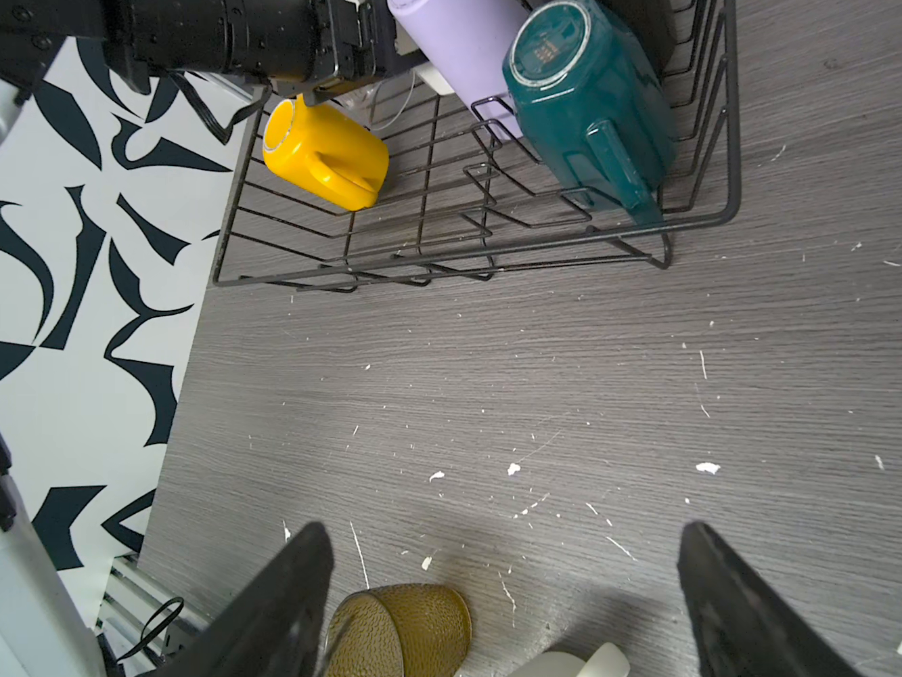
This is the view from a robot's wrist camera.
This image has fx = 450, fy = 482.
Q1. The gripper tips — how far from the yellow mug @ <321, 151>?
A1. Approx. 39 centimetres.

